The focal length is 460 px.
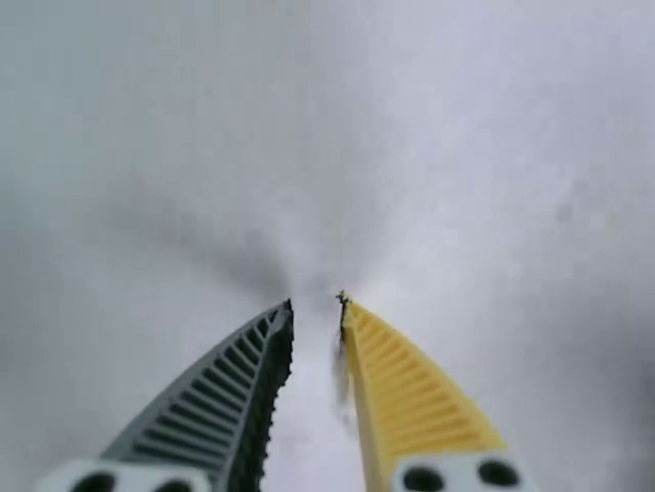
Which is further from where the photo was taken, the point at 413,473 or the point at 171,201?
the point at 171,201

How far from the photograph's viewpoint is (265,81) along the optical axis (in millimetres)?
135

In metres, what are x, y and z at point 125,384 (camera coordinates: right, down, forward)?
(-0.068, 0.045, 0.156)

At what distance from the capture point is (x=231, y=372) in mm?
103

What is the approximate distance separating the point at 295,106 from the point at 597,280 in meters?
0.11

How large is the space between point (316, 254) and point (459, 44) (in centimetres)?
7.5

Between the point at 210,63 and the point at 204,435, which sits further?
the point at 210,63

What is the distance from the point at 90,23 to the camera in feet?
0.42

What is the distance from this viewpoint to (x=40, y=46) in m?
0.13

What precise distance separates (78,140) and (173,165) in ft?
0.09

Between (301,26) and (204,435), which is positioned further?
(301,26)

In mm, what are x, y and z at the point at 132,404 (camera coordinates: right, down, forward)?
(-67, 52, 158)

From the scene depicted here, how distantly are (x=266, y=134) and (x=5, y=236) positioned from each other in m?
0.09

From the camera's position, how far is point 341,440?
0.17 m

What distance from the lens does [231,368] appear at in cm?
10.2

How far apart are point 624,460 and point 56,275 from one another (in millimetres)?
212

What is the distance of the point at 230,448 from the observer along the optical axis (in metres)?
0.08

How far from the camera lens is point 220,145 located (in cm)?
13.9

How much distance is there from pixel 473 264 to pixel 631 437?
0.09m

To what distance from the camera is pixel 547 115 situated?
0.14 meters

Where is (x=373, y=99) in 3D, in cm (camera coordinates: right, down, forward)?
(1.3, -4.4, 13.7)
